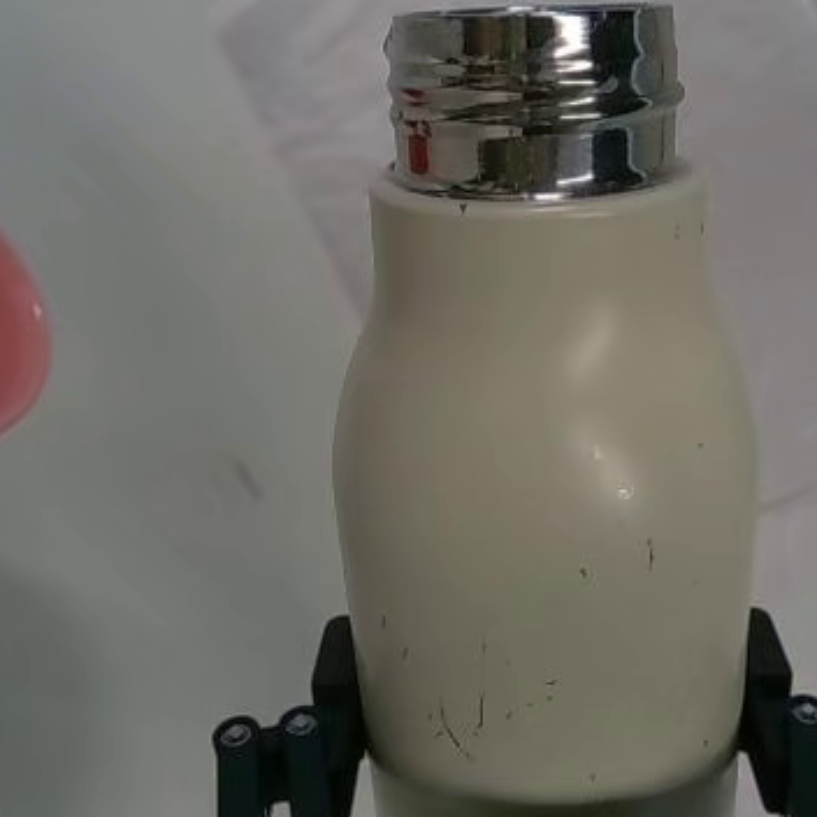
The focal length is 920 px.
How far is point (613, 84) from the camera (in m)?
0.11
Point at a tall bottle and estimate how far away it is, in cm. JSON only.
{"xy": [544, 435], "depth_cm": 11.8}
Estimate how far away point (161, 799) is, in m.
0.25
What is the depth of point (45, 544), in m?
0.27
